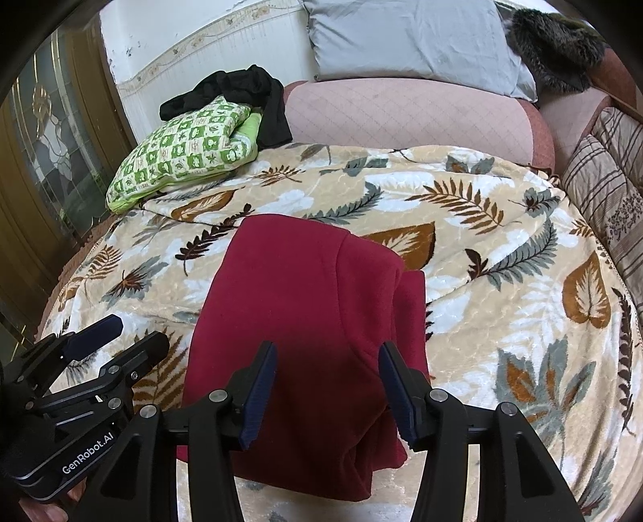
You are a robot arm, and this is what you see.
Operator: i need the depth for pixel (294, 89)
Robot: Around 52.0 cm.
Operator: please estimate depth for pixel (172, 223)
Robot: 46.1 cm.
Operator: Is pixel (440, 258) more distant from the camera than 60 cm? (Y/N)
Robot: N
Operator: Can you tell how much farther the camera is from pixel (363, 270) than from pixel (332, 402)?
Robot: Pixel (363, 270) is 6.9 cm farther back.
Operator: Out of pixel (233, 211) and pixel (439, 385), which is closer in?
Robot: Pixel (439, 385) is in front.
